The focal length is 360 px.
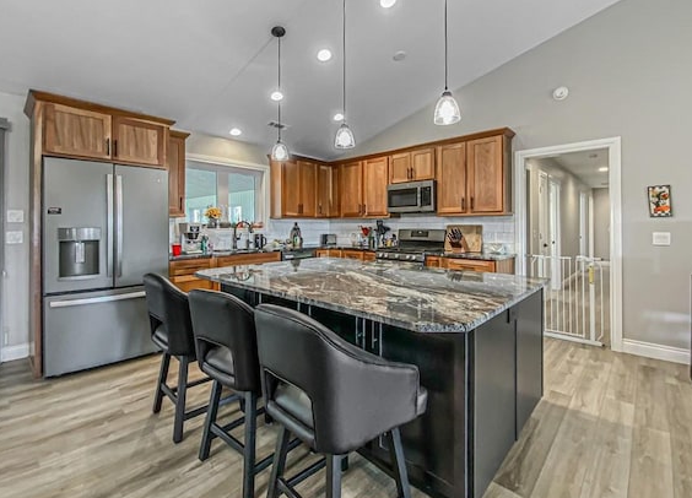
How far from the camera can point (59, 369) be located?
120 inches

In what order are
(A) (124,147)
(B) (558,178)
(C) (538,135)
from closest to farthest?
(A) (124,147) → (C) (538,135) → (B) (558,178)

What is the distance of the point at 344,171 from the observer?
5982mm

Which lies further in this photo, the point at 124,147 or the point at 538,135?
the point at 538,135

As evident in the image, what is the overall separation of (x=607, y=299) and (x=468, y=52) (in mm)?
4334

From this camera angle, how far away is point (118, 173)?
10.8ft

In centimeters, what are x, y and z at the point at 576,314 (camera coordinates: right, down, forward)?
(293, 83, 456)

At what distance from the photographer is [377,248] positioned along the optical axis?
558 centimetres

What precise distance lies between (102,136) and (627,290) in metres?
5.29

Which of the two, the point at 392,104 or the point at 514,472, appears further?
the point at 392,104

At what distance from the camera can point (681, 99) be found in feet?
10.8

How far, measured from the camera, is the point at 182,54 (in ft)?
10.5

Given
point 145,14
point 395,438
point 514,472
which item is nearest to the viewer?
point 395,438

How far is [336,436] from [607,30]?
4.64 metres

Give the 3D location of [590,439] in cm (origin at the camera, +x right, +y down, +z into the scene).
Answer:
(146, 113, 215)

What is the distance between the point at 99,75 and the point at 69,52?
0.29 m

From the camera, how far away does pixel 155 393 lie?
2.77 m

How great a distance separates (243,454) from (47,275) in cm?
245

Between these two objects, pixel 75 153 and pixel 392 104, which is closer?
pixel 75 153

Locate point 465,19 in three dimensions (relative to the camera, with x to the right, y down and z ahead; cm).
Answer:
(118, -227, 346)

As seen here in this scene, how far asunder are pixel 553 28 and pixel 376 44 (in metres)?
1.99

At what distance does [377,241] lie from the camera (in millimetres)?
5741

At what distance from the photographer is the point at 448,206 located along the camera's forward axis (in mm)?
4703
